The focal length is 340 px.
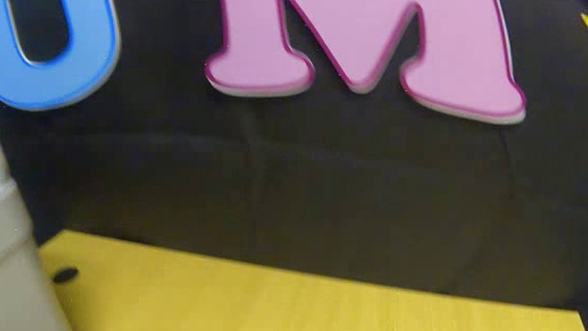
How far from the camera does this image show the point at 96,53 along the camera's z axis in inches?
14.25

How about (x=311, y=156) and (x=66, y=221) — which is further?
(x=66, y=221)

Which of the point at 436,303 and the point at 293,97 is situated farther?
the point at 436,303

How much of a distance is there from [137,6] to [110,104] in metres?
0.161

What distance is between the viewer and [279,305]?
44.1 centimetres

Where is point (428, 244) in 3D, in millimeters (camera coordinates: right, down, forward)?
(193, 106, 431)

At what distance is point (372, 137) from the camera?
14.77 inches

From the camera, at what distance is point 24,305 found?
0.182 metres

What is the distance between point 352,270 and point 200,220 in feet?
0.824

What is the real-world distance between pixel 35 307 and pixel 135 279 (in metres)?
0.289

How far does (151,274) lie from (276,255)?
213mm

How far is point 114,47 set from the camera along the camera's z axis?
0.358 m

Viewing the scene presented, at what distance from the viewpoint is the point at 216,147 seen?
1.371 feet

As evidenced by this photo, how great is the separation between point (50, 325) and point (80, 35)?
0.404 meters

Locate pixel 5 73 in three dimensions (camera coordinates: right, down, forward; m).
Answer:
(-0.418, -0.210, 0.373)

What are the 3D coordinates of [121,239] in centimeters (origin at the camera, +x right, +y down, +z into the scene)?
(-32.5, 15.2, 55.8)

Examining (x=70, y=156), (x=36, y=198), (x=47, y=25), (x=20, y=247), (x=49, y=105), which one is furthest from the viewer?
(x=36, y=198)

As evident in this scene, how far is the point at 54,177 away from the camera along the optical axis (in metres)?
0.490

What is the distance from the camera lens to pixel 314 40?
33.2cm

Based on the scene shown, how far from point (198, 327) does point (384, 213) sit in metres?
0.301

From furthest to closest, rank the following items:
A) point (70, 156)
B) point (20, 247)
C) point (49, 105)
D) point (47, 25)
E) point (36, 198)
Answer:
1. point (36, 198)
2. point (70, 156)
3. point (49, 105)
4. point (47, 25)
5. point (20, 247)

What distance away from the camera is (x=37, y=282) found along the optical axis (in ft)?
0.657

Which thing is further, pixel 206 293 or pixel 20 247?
pixel 206 293
